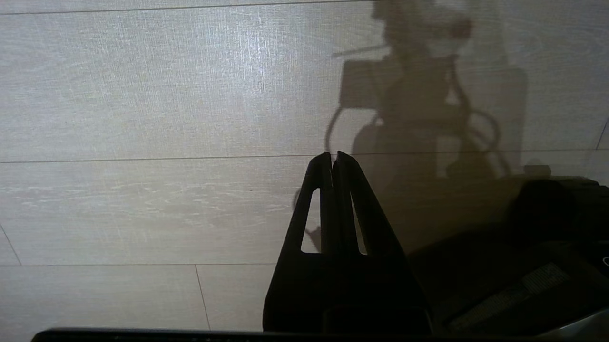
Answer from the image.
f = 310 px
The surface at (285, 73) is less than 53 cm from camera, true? Yes
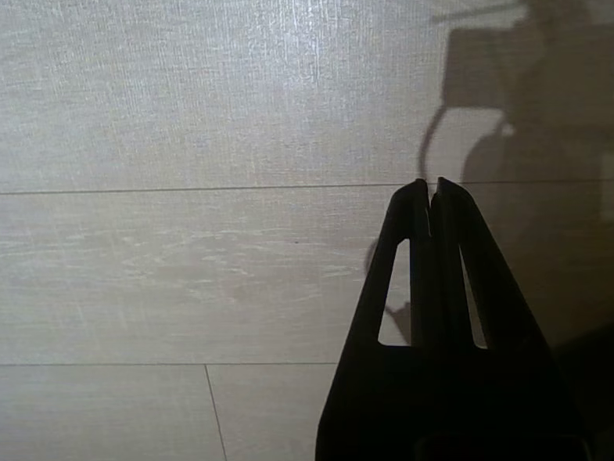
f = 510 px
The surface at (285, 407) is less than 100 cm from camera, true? Yes
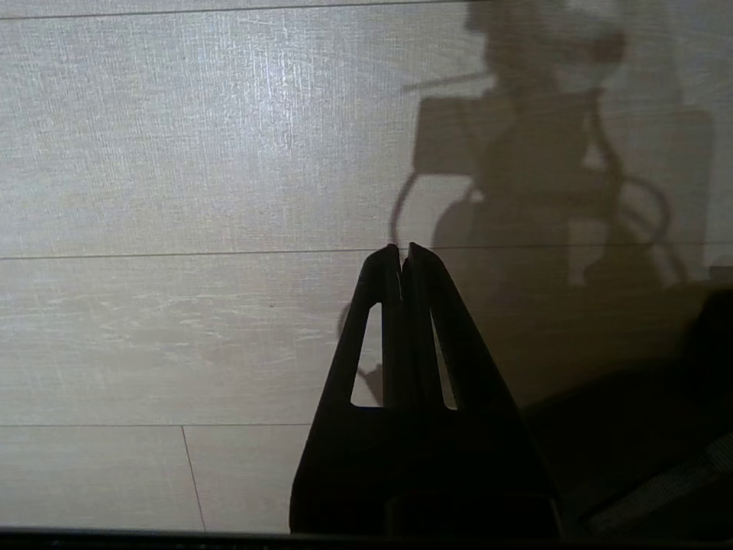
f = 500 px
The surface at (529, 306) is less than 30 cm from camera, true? No
